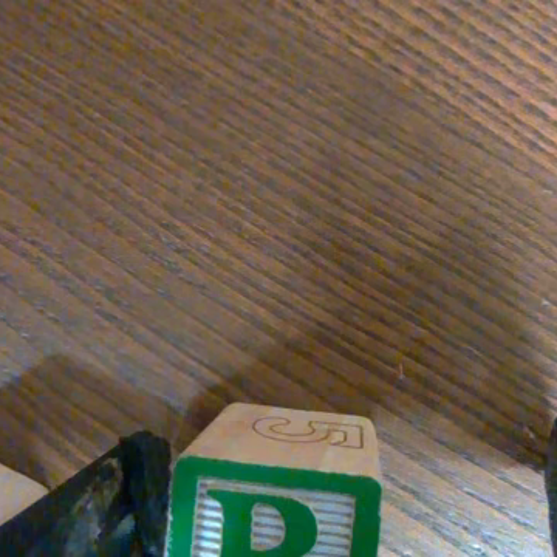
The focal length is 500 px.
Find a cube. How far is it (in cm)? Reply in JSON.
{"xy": [276, 486], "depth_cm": 7.6}
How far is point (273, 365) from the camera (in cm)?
10.9
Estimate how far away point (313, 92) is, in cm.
10.9
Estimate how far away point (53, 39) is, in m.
0.110
